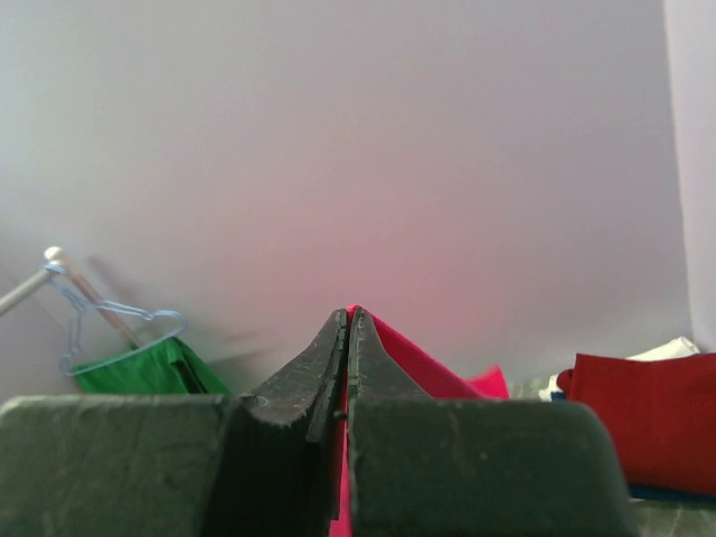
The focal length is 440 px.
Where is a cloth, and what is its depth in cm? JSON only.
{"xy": [655, 407], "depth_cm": 61.3}
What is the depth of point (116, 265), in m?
0.834
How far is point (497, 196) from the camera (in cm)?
66.8
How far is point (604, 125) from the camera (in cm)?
59.3
